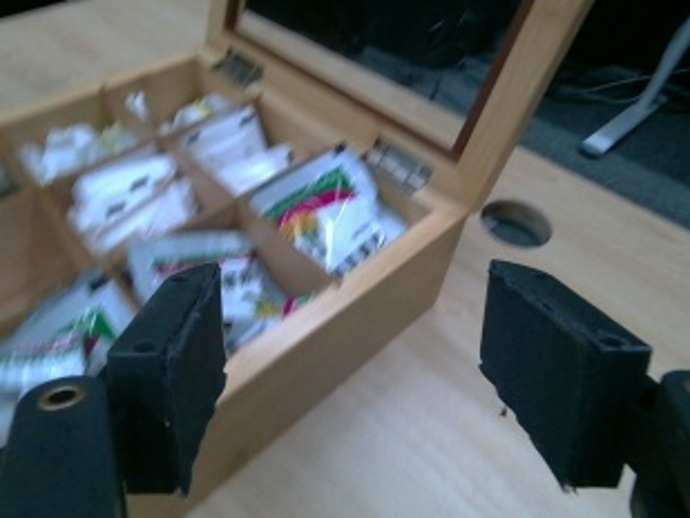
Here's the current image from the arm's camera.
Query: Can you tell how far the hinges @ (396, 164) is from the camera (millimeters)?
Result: 261
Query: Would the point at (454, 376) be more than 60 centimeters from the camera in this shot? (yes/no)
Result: No
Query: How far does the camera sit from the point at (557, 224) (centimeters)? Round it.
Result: 35
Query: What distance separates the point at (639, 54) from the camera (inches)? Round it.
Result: 77
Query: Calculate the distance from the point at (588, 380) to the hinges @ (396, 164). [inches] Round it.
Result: 8
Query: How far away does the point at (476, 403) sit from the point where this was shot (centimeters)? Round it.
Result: 26
